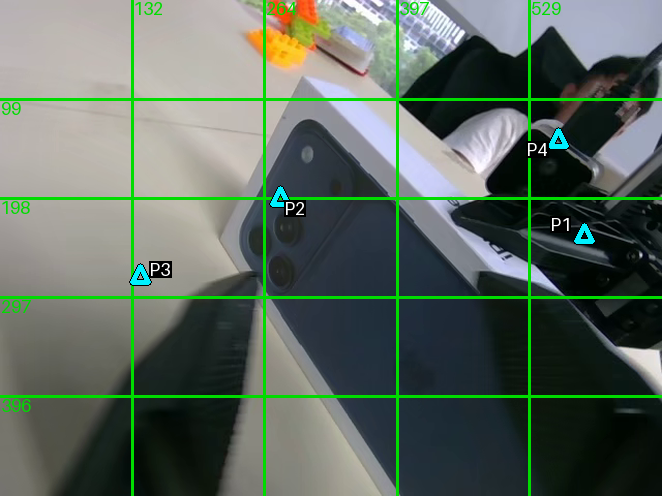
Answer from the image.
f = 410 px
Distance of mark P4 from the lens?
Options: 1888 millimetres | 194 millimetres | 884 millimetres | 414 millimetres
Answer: 194 millimetres
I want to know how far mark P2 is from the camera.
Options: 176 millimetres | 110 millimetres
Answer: 176 millimetres
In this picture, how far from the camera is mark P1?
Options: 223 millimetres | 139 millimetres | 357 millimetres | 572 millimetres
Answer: 139 millimetres
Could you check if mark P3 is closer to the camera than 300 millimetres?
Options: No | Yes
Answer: Yes
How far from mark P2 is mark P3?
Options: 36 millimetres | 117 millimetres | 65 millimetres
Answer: 65 millimetres
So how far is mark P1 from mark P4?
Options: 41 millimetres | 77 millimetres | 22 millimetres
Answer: 77 millimetres
